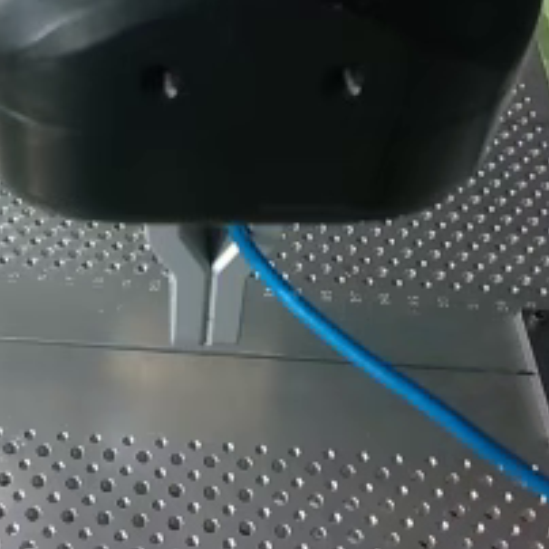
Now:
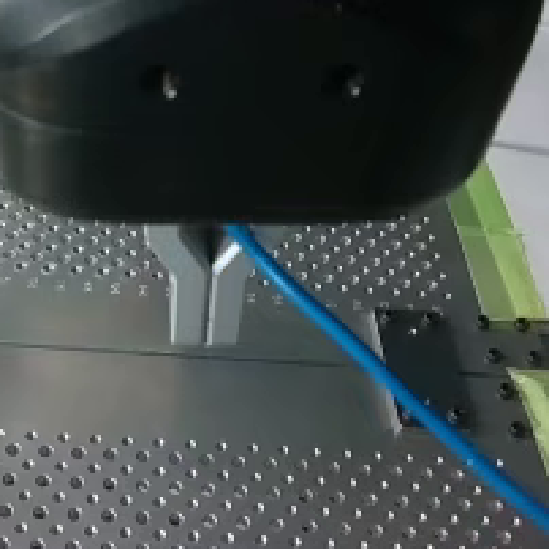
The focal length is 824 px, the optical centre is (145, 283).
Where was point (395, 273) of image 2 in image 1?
[541, 271]
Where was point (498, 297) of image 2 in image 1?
out of view
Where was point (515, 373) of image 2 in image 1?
out of view
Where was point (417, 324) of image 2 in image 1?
out of view
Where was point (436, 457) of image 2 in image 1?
out of view
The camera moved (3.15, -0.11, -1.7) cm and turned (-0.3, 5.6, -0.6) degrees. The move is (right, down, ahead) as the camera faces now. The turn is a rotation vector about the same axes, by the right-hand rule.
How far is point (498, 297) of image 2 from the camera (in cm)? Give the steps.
Match in image 1: out of view, so can't triangulate
Depth by eye ≈ 63.0 cm
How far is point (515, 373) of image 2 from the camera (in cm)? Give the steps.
Match in image 1: out of view, so can't triangulate
Depth by eye ≈ 58.4 cm
